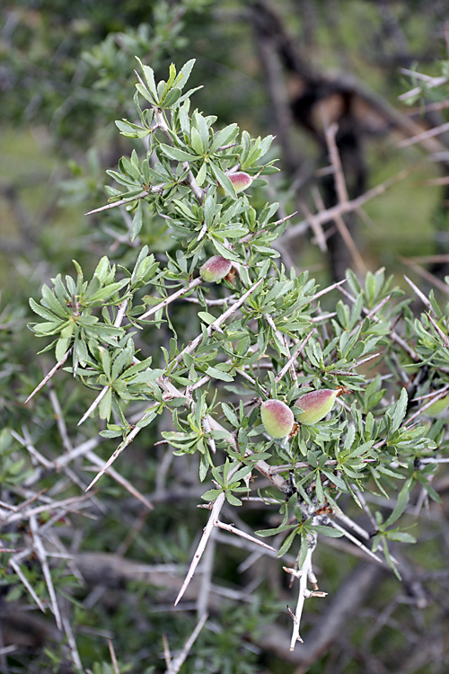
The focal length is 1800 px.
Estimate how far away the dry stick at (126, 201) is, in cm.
64.3
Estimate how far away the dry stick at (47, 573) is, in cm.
72.6
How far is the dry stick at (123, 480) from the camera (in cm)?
72.7
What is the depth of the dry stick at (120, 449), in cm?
63.0
